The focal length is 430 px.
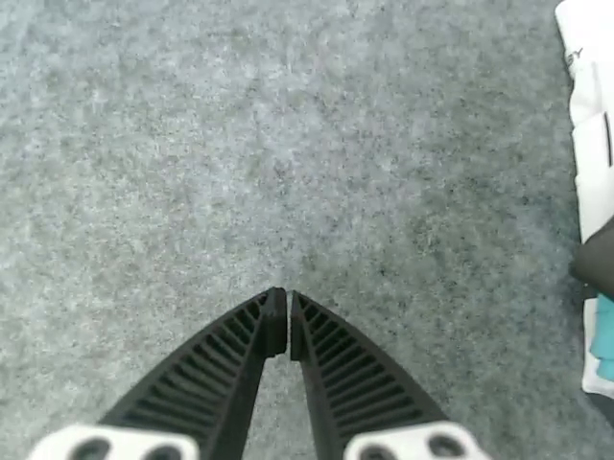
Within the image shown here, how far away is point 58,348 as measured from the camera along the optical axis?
0.146 m

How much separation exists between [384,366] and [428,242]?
0.199ft

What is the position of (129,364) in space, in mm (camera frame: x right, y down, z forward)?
(-57, 46, 144)

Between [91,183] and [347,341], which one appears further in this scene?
[91,183]

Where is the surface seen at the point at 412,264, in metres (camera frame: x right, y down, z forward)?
(0.036, 0.012, 0.145)

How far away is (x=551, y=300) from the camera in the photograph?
141mm

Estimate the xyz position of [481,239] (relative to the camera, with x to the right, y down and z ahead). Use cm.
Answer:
(5.9, 0.4, 14.5)

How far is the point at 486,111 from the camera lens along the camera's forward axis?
153mm

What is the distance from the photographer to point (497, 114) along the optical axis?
152 mm

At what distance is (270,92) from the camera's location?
159mm

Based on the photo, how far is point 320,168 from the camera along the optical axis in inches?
6.01

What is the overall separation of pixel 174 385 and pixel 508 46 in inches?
6.10

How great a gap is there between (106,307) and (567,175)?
16.2cm

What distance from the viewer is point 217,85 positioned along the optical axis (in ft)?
0.526

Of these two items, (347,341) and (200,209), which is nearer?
(347,341)

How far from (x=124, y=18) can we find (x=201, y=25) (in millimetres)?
31

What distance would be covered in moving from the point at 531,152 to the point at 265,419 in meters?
0.125

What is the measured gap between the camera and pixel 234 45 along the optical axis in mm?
163

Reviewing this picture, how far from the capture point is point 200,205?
153 mm

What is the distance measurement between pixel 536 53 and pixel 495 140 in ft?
0.120
